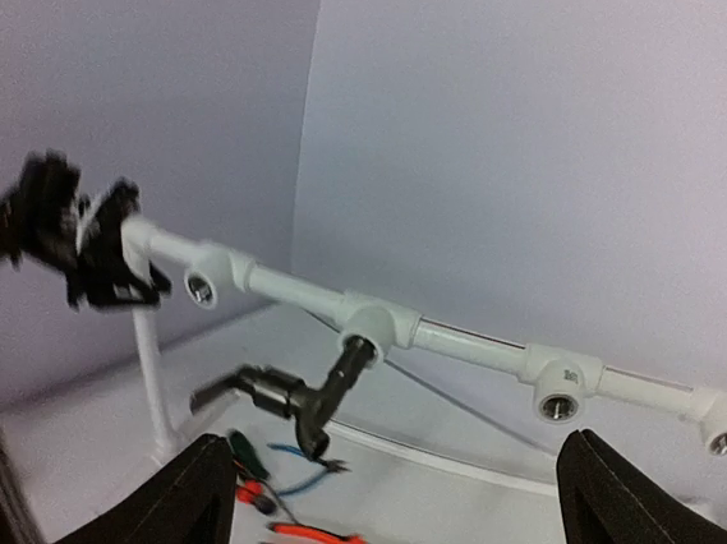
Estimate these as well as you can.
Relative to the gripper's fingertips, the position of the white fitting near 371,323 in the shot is higher.
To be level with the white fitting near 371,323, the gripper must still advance 199 millimeters.
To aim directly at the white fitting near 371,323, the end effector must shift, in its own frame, down.
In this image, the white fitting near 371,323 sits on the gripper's left.
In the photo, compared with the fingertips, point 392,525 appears lower.
